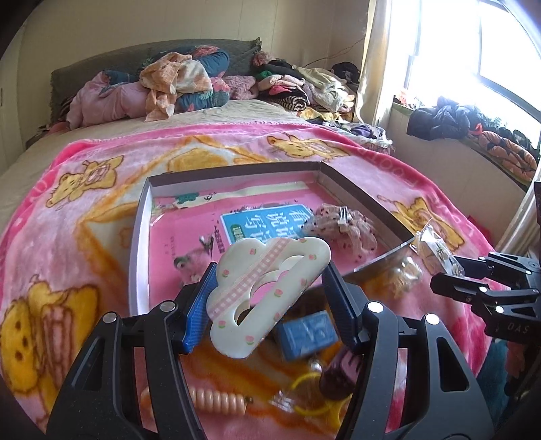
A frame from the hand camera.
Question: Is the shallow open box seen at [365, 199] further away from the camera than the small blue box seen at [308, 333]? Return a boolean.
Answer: true

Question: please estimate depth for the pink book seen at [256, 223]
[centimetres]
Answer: 25.7 centimetres

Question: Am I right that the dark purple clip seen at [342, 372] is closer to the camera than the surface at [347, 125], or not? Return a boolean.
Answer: true

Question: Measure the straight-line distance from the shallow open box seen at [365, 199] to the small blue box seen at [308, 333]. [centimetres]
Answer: 22.4 centimetres

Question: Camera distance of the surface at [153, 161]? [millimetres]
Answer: 393 millimetres

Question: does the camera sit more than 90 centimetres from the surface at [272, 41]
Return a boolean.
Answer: true

